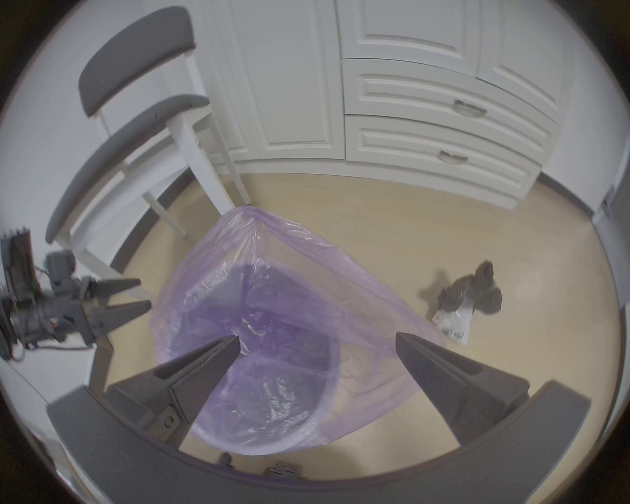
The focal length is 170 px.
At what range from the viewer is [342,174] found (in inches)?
27.50

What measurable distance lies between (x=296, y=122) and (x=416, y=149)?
448 millimetres

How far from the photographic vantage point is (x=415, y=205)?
0.556 m

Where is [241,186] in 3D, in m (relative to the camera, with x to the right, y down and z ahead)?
(-0.284, -0.255, 0.604)

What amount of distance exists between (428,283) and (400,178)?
446 mm

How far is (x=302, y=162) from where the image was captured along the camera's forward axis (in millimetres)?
703

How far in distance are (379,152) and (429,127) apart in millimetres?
198

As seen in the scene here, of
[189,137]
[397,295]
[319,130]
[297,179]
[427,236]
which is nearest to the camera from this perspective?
[189,137]

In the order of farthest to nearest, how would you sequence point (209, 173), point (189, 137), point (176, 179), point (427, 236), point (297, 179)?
point (176, 179), point (297, 179), point (427, 236), point (209, 173), point (189, 137)

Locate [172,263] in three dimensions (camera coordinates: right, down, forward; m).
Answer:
(-0.579, 0.046, 0.562)

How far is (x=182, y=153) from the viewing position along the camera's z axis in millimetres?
174

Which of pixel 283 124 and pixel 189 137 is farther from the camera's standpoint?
pixel 283 124

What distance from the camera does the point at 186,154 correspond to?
0.178 metres

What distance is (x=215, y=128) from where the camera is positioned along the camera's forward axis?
404 millimetres

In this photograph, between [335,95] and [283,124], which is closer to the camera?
[335,95]

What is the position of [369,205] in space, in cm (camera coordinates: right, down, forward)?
(19.6, -16.9, 58.3)

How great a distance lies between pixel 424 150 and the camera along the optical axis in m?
0.479

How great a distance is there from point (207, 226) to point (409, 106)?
862mm

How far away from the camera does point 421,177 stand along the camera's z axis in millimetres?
574

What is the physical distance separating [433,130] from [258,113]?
639 mm

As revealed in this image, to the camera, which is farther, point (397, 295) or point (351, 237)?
point (351, 237)

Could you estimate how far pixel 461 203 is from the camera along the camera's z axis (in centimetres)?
53.4

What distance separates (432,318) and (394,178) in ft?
1.787
